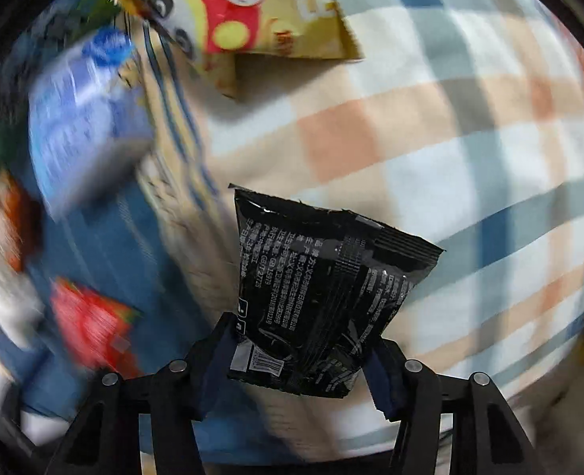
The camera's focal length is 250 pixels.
The range from the camera to the spot at pixel x=263, y=152 is 0.12m.
The camera is separated from the spot at pixel x=469, y=208 by 0.11m.
The photo places the spot at pixel x=478, y=164 at a depth of 0.10m.
The spot at pixel x=190, y=207 is at a depth of 0.13m.
Of the spot at pixel x=389, y=393 and the spot at pixel x=422, y=303, the more remote from the camera is the spot at pixel x=422, y=303.
The distance of the spot at pixel x=389, y=393 from the spot at pixel x=263, y=152 is about 0.12m.
The spot at pixel x=324, y=285 lies at roughly 0.08m from the camera.
